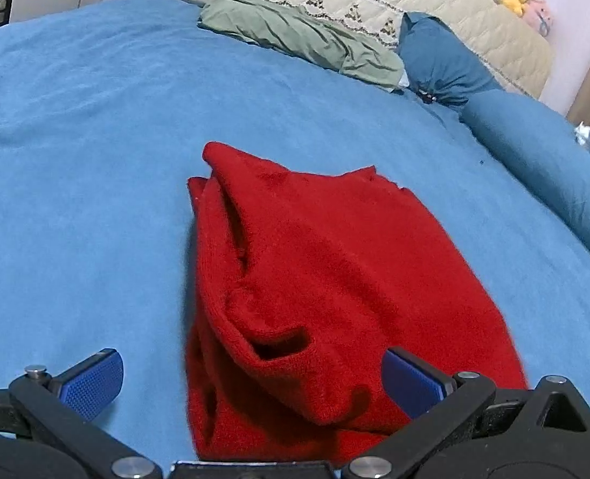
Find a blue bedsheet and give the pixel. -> (14, 189)
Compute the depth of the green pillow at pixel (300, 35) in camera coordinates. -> That's 103.9 centimeters.
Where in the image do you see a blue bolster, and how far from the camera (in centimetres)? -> (580, 189), 71.2 centimeters
